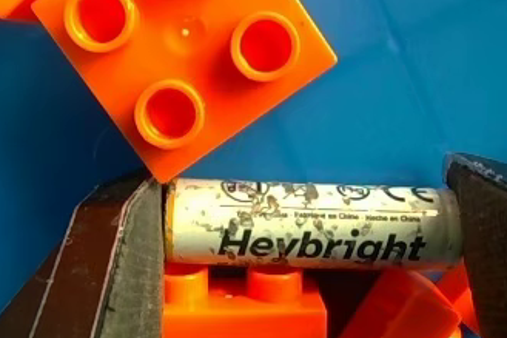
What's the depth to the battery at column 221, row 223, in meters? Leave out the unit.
0.096
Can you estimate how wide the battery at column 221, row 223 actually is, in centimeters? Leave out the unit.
1.3
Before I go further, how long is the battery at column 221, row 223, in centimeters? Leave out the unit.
4.8
